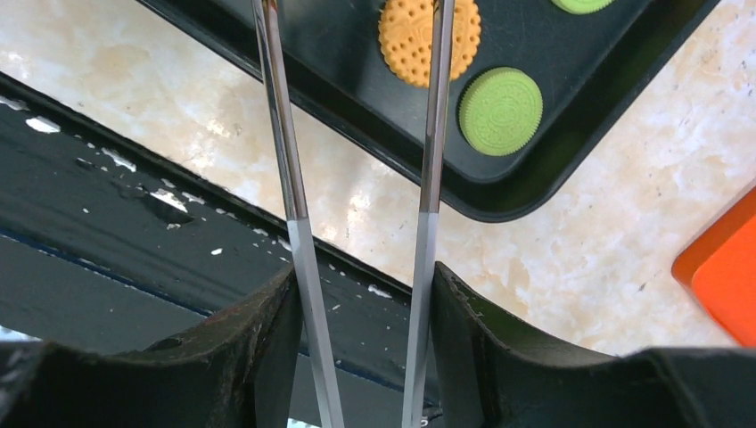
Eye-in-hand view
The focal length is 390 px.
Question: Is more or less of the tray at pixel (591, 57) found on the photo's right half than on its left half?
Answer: More

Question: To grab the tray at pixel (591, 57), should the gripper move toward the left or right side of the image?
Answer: Right

